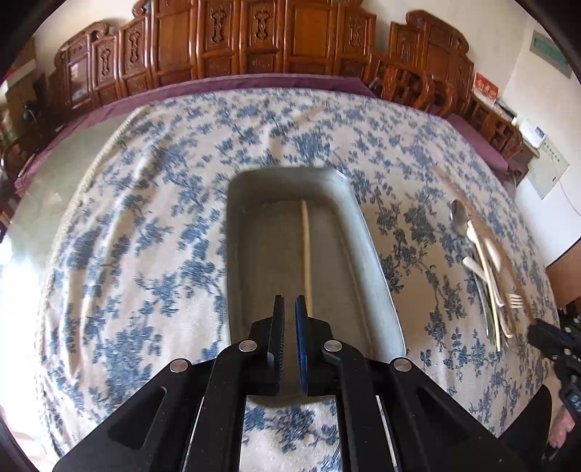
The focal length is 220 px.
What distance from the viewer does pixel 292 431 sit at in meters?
0.14

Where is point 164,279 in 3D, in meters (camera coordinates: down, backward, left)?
(0.033, -0.203, 0.129)

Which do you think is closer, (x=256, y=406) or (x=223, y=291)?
(x=256, y=406)

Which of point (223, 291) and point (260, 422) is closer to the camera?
point (260, 422)

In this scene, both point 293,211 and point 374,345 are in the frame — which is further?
point 293,211

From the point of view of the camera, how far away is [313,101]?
1.437 ft

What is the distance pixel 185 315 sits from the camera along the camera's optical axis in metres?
0.19

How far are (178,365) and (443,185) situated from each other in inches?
17.46

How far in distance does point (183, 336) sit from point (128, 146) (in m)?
0.39

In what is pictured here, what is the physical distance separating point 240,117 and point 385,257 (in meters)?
0.36

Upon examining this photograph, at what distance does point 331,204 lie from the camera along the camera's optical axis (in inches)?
10.12

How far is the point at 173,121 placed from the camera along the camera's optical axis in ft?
1.21

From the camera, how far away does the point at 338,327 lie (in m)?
0.19

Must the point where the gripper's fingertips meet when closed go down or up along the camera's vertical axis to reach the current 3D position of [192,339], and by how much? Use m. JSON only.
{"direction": "down", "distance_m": 0.049}

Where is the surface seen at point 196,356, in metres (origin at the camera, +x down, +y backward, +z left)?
(0.097, -0.169, 0.083)

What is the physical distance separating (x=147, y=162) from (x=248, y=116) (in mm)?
211

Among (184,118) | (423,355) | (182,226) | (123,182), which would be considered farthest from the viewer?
(184,118)

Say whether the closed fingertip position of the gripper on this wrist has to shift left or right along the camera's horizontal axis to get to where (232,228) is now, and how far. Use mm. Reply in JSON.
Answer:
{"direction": "left", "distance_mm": 53}

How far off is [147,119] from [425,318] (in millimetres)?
633

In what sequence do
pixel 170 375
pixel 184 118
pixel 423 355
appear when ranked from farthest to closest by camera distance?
pixel 184 118
pixel 423 355
pixel 170 375

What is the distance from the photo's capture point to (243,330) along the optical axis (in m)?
0.18

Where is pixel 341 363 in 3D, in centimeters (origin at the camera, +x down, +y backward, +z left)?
(4.0, -6.8, -1.8)

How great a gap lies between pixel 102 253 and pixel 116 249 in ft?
0.08

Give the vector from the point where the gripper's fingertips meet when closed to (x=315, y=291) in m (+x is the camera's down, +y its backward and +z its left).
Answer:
(0.008, -0.080, -0.024)

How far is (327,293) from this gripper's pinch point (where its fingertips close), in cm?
8.8

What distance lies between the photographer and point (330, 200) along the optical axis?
0.26 metres

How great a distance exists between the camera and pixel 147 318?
0.590ft
